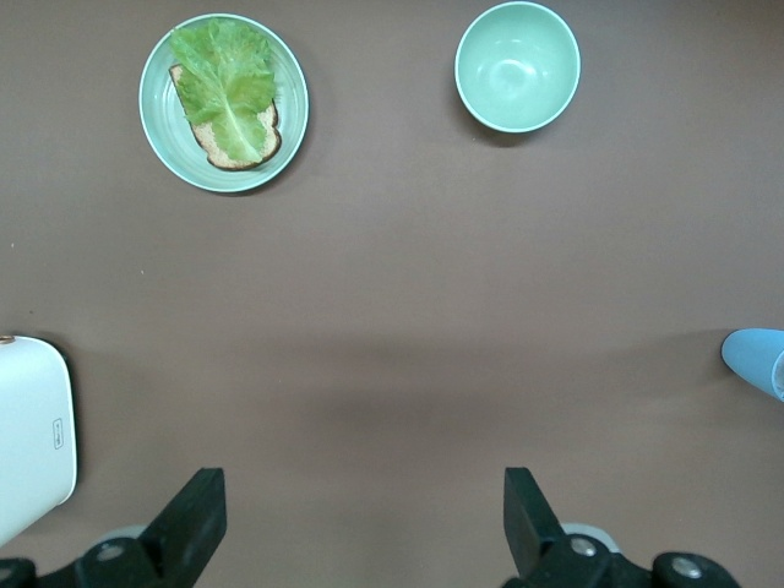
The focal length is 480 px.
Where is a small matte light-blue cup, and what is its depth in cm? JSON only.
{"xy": [752, 352], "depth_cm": 53.6}
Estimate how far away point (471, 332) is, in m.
0.60
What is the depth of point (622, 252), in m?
0.58
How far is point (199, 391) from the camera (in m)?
0.62
